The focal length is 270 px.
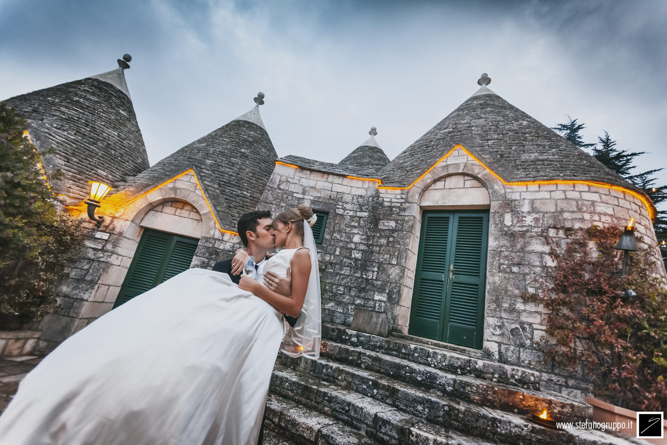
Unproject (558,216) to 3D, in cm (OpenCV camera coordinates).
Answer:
(382, -10, 448)

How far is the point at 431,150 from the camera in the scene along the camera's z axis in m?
6.42

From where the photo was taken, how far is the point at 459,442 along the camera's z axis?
2173 millimetres

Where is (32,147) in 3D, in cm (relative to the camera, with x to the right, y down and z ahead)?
(-511, -127, 453)

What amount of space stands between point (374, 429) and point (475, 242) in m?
4.04

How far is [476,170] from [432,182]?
88 cm

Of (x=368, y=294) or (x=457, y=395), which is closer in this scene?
(x=457, y=395)

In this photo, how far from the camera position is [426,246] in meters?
5.69

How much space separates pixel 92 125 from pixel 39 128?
4.31 feet

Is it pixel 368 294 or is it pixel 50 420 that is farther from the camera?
pixel 368 294

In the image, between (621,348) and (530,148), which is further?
(530,148)

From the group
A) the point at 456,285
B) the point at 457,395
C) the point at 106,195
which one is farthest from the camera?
the point at 106,195

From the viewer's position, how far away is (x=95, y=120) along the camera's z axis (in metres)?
8.11

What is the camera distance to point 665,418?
117 inches

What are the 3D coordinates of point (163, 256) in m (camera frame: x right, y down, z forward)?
(-4.15, 0.82, 6.49)

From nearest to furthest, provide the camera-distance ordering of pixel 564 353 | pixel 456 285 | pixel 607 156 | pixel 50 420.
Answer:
pixel 50 420
pixel 564 353
pixel 456 285
pixel 607 156

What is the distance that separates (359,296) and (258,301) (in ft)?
12.9

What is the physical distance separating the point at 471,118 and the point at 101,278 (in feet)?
31.3

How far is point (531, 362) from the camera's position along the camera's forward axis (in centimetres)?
392

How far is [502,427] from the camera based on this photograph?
2400mm

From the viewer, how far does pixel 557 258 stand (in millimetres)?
4222

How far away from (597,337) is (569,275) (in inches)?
34.3

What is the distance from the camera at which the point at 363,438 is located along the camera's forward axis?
2.35 meters
